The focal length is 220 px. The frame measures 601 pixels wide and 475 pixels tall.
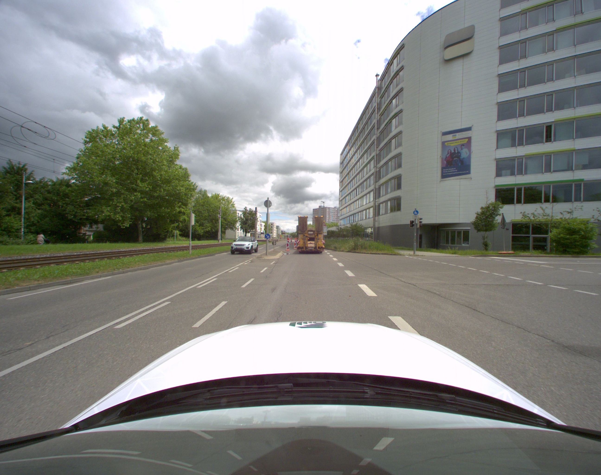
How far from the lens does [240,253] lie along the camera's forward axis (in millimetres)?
21029

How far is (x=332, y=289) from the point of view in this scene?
6625 millimetres

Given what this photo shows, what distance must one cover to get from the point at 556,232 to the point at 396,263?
529 inches

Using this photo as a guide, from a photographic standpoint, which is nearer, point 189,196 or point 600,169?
point 600,169

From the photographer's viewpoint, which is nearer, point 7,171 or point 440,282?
point 440,282

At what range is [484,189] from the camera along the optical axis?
27.1m

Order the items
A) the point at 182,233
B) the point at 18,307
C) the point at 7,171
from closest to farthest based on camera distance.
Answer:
the point at 18,307 < the point at 7,171 < the point at 182,233

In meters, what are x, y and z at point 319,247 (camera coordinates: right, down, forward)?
(1.36, 1.00, 20.37)

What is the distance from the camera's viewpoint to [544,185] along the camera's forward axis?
24.6 metres

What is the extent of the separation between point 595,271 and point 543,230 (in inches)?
551

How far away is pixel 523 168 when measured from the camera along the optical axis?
25.3 metres

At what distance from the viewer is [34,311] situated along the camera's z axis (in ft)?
15.3

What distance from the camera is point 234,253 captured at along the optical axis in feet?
69.1

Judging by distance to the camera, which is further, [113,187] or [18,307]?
[113,187]

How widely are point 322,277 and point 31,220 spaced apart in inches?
1394

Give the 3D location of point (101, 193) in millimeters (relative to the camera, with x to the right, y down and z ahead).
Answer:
(-29006, -5980, 32050)

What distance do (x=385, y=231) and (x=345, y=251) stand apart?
58.1 feet

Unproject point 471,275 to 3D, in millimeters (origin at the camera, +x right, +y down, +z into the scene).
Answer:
(6539, 1536, 8818)

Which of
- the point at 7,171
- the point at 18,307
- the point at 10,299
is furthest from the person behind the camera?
the point at 7,171

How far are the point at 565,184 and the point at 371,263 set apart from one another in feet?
90.3

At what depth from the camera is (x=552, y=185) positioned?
24.3 metres

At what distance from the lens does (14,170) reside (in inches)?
990

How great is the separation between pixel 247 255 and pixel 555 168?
34052 millimetres
